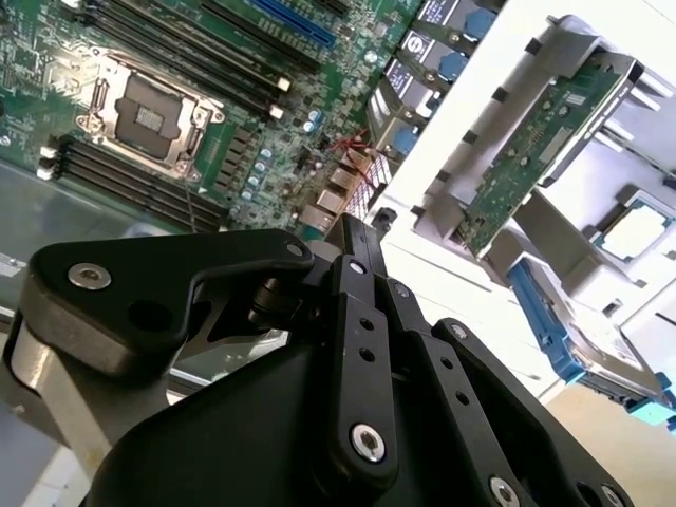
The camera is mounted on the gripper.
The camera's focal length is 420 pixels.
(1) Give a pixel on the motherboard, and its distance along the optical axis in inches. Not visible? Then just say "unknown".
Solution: (160, 106), 12 inches
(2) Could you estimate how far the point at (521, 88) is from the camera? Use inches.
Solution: 13 inches.
